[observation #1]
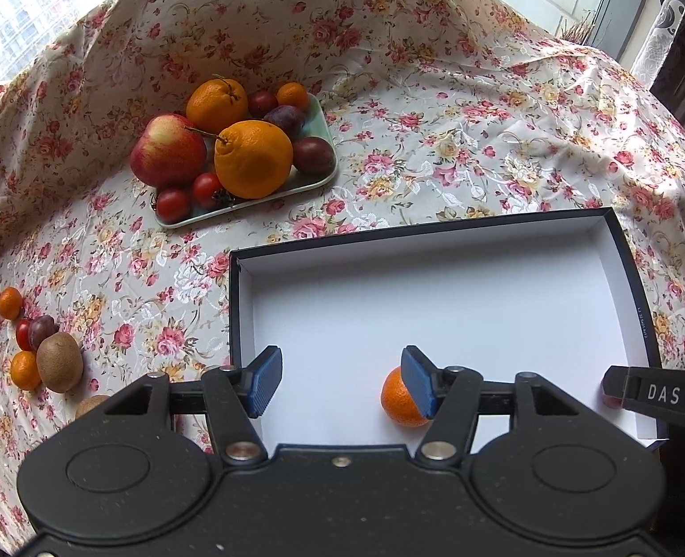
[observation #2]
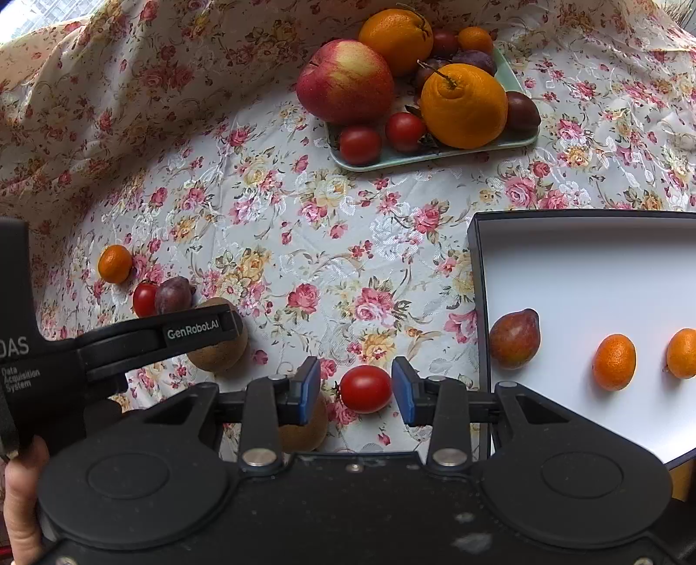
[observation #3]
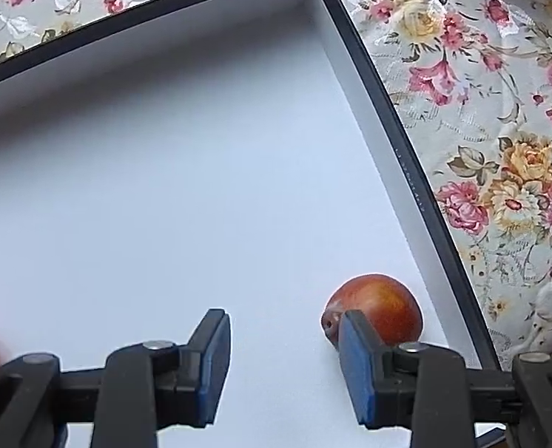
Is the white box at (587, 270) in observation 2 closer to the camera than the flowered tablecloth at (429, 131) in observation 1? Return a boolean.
True
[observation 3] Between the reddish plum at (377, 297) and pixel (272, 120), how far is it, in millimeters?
Roughly 94 millimetres.
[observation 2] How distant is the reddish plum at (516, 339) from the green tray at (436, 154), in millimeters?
Roughly 154 millimetres.
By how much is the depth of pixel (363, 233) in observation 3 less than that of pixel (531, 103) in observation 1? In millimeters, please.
77 millimetres.
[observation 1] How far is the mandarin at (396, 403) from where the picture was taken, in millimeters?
Roughly 195 millimetres.
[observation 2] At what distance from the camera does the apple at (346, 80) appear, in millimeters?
Roughly 202 millimetres.
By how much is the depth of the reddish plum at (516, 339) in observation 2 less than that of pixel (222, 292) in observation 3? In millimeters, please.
46 millimetres.
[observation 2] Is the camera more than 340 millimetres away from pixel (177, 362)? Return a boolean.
False
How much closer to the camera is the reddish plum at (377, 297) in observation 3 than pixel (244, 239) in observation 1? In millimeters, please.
72 millimetres.
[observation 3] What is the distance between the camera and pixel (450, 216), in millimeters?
Roughly 247 millimetres.
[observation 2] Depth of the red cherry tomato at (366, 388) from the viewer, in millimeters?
Roughly 210 millimetres.
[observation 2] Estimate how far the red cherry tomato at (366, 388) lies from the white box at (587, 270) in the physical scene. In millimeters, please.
Roughly 196 millimetres.
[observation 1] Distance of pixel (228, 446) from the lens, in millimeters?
Roughly 61 millimetres.
